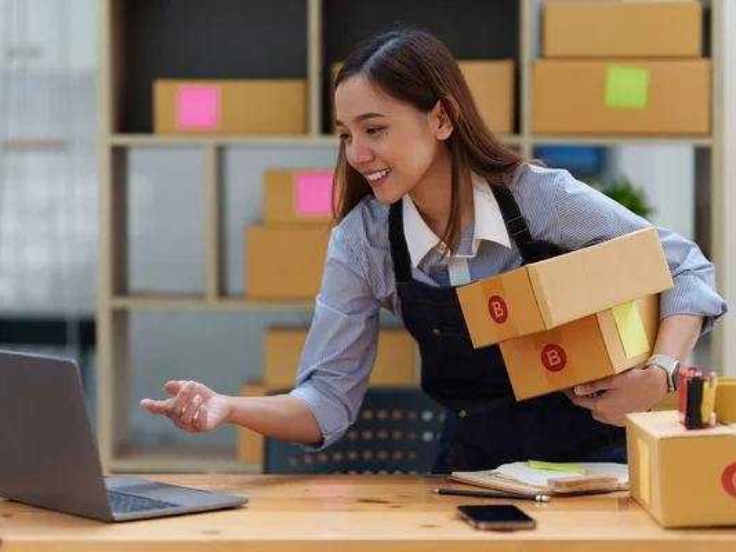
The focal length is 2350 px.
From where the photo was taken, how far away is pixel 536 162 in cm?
397

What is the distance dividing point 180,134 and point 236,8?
2.17 feet

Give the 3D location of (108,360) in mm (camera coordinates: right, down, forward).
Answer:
(-681, 223, 6156)

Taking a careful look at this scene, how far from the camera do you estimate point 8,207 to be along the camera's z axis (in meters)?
7.23

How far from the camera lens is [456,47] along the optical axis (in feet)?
21.5

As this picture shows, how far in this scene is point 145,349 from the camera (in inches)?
280

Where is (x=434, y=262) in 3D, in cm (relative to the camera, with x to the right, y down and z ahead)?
(11, -2, 386)

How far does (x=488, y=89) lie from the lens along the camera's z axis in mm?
6012

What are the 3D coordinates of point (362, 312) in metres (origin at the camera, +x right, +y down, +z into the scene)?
(-0.01, 0.06, 3.93)

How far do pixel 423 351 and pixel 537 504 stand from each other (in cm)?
110

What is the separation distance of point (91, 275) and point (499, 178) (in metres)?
3.63

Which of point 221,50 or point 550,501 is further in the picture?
point 221,50

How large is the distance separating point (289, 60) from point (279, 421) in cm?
311

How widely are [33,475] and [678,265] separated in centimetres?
128

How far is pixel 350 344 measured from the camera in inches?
153

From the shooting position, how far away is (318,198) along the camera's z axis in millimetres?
6153

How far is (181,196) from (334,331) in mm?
3349

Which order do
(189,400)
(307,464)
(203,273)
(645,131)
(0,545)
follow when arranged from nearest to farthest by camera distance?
1. (0,545)
2. (189,400)
3. (307,464)
4. (645,131)
5. (203,273)

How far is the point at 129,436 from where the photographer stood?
6.56 metres

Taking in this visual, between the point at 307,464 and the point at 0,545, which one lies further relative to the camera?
the point at 307,464

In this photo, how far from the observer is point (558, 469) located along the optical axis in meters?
3.23

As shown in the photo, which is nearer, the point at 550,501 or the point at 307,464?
the point at 550,501

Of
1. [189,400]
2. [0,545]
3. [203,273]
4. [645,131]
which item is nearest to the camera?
[0,545]
